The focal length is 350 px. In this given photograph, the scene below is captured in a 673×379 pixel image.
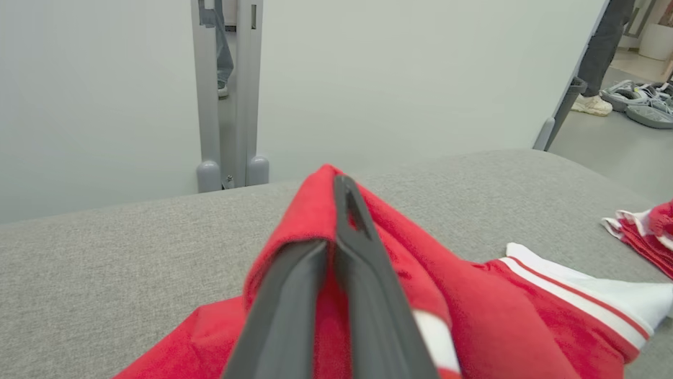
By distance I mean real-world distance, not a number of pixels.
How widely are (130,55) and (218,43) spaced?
126 mm

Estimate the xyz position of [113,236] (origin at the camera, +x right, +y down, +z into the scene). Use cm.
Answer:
(-17.5, 3.7, 26.8)

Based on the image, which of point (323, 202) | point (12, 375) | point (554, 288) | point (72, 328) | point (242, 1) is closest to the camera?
point (323, 202)

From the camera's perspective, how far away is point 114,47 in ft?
1.48

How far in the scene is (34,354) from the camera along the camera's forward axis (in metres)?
0.18

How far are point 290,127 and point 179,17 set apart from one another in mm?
260

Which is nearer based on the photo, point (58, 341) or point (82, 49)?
point (58, 341)

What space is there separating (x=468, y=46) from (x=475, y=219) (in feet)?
1.81

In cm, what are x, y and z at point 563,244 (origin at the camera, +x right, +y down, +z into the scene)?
(21.4, 5.2, 34.1)

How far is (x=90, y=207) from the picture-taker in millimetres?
554

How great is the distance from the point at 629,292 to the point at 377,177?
0.24m

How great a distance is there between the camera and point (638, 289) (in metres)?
0.25

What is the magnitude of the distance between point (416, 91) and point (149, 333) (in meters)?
0.69

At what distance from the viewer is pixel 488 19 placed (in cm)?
74.6

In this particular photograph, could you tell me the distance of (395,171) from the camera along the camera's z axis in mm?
430

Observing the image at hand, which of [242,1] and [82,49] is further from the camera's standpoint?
[242,1]

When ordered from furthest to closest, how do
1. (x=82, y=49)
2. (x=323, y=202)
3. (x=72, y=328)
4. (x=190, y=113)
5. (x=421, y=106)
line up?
(x=421, y=106) → (x=190, y=113) → (x=82, y=49) → (x=72, y=328) → (x=323, y=202)

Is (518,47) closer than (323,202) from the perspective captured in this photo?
No

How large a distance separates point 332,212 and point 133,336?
17.8cm

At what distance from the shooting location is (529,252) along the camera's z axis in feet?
1.00

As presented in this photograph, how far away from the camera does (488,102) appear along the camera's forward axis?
2.949ft

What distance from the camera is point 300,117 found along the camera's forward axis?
2.123ft

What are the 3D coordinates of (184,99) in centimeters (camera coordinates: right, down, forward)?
(-24.0, -14.2, 53.6)
